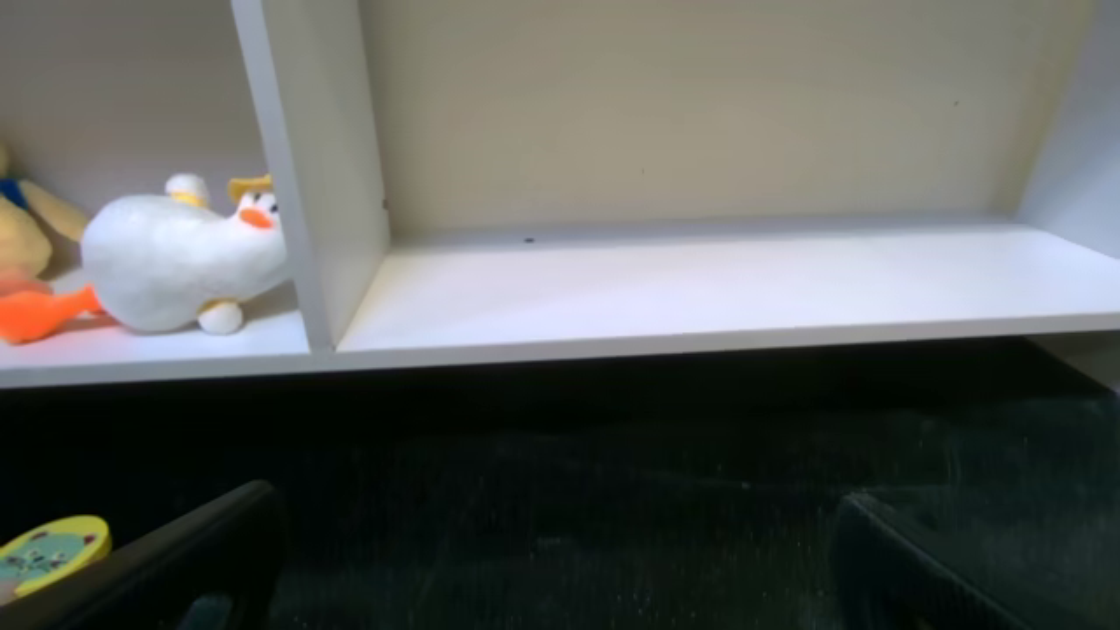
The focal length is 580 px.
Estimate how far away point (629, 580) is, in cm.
28.2
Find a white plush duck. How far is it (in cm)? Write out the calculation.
Position in the image: (181, 261)
Opposite edges: (138, 196), (144, 329)
Apparent size = √((144 − 138)² + (329 − 196)²) = 133 px
Real size ≈ 7.3 cm
Depth = focal length × real size / apparent size = 580 × 7.3 / 133 = 31.8 cm
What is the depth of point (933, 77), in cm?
45.7
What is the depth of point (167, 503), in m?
0.335
